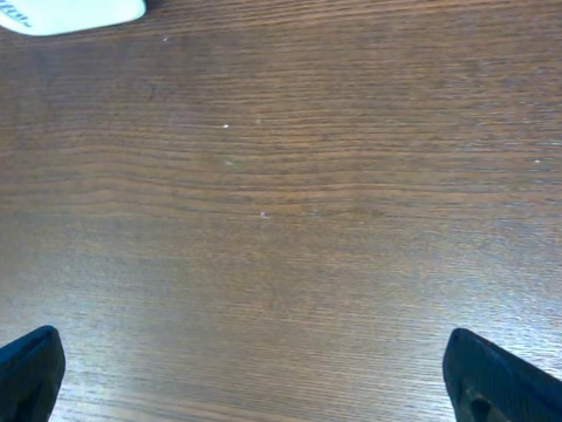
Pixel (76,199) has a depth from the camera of 0.237 meters.
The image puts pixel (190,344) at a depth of 0.244 meters.
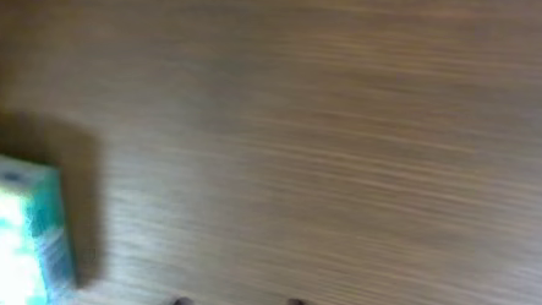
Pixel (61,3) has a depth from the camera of 0.143 meters.
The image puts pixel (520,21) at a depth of 0.104 meters.
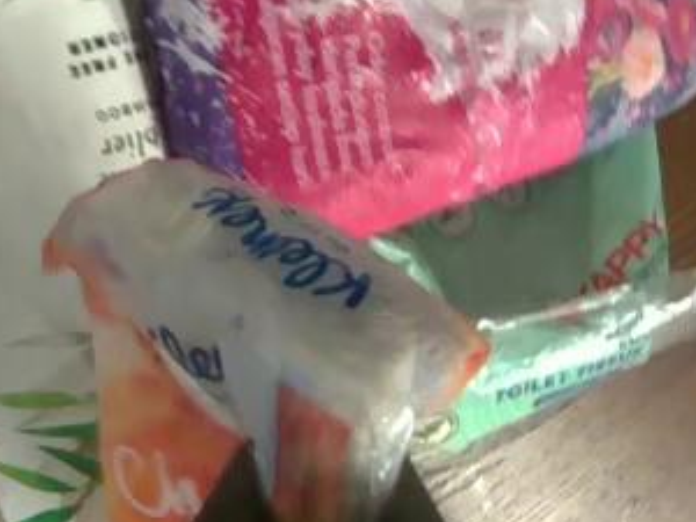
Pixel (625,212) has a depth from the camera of 0.196 meters.
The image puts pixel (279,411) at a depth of 0.074 meters.
